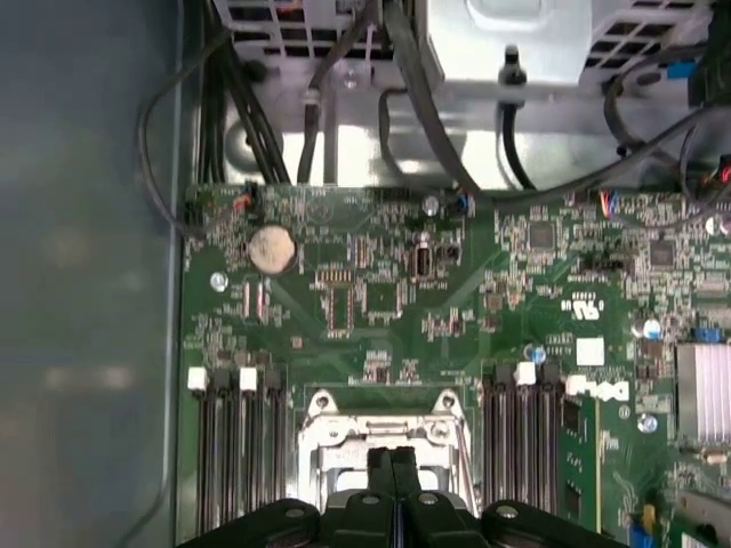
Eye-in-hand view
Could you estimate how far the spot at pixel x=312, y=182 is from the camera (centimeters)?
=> approximately 22.2 cm
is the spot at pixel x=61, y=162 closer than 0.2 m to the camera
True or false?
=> true
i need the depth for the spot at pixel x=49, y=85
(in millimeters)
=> approximately 114 mm
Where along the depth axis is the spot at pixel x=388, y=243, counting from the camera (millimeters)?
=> approximately 207 mm
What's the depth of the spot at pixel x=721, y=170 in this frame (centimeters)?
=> approximately 21.0 cm
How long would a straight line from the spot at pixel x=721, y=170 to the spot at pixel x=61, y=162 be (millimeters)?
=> approximately 265 mm
